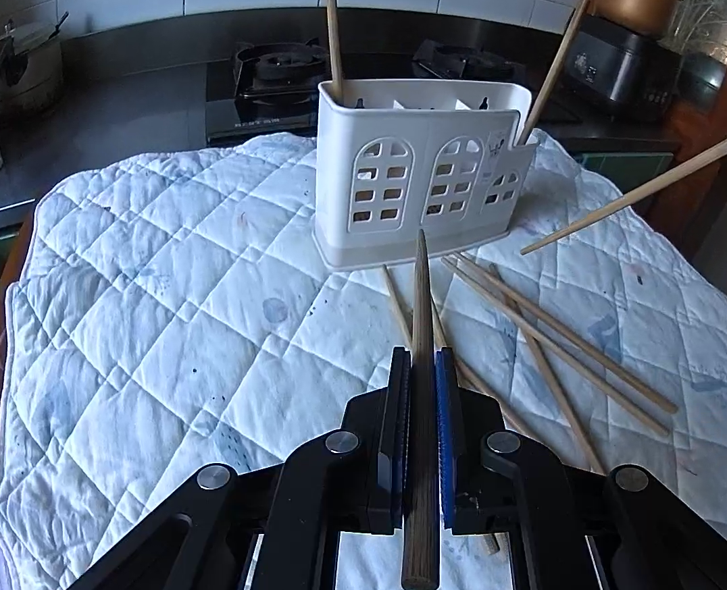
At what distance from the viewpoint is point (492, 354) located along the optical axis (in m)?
0.299

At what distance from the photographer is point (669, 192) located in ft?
3.000

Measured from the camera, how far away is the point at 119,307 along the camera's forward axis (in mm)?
299

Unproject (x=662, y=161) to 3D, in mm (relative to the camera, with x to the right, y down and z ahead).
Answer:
(768, -336, 837)

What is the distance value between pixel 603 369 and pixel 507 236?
171 mm

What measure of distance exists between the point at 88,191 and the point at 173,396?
0.993ft

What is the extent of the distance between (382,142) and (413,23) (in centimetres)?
87.2

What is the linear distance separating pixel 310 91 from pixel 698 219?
3.578 feet

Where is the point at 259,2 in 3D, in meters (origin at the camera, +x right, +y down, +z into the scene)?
(-0.269, -0.664, 0.775)

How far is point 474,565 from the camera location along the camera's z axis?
0.631 feet

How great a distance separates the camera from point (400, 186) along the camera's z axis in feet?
0.998

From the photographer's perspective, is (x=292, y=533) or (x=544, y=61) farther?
(x=544, y=61)

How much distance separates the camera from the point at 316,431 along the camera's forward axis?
250 mm

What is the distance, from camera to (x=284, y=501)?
61mm

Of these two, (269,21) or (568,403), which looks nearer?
(568,403)

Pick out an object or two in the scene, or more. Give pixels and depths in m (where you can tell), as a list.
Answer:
- quilted cloth (150, 325): 0.293 m
- pale chopstick (676, 175)
- dark chopstick (421, 426)
- white holder (419, 169): 0.296 m

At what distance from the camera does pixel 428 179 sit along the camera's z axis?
1.007 ft
